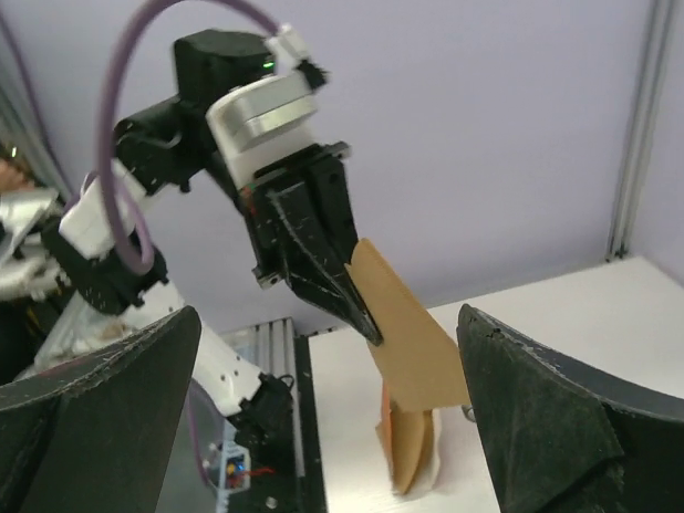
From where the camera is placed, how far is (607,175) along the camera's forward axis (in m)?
0.864

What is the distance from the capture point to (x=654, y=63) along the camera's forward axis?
0.736 meters

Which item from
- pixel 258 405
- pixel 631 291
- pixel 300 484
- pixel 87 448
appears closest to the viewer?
pixel 87 448

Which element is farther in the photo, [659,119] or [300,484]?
[659,119]

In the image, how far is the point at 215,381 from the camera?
0.557m

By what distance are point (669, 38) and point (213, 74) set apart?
798mm

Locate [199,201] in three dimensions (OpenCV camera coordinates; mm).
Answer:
(-253, -97, 768)

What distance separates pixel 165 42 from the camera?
0.629 metres

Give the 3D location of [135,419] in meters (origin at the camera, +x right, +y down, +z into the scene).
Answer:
(-0.048, 0.038, 0.100)

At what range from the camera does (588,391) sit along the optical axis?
3.14 inches

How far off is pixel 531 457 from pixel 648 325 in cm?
80.2

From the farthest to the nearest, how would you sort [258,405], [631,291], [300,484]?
[631,291], [300,484], [258,405]

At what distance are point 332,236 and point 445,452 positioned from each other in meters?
0.481

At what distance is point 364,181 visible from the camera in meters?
0.795

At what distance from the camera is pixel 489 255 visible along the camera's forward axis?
0.923 m

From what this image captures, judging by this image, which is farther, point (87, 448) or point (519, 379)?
point (519, 379)

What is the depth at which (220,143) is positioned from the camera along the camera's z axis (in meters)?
0.251

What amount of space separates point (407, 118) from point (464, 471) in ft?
1.830

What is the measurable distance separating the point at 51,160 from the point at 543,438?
802 millimetres

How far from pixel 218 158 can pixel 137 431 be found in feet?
0.836

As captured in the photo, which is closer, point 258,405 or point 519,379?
point 519,379

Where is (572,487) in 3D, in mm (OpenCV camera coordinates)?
(42, 42, 79)

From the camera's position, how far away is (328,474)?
0.630 m
